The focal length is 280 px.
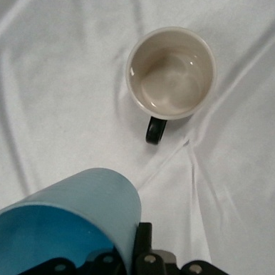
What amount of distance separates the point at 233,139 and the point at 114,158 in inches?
6.43

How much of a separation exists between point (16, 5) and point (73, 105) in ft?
0.519

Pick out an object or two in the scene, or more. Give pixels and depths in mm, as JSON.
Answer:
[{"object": "blue cup", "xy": [58, 228], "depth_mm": 195}, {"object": "white mug", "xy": [171, 73], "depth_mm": 365}]

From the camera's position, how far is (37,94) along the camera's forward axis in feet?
1.302

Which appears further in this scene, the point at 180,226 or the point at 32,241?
the point at 180,226

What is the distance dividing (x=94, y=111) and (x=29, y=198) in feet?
0.851

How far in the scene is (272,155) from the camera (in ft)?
1.153

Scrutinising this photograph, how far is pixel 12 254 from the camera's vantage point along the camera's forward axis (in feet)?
0.521

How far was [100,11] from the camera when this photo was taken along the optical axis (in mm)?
377

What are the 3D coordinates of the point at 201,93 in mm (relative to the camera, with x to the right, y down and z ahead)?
(83, -57, 353)

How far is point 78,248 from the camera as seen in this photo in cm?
19.6

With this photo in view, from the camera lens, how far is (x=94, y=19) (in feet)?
1.244

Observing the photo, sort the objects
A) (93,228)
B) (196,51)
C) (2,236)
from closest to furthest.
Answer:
1. (2,236)
2. (93,228)
3. (196,51)

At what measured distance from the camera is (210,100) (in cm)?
35.9

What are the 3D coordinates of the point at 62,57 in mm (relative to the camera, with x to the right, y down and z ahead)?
(-103, -111, 389)

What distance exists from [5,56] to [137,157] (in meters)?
0.236

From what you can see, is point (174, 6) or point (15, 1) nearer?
point (174, 6)

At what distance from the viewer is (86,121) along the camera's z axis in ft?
1.272
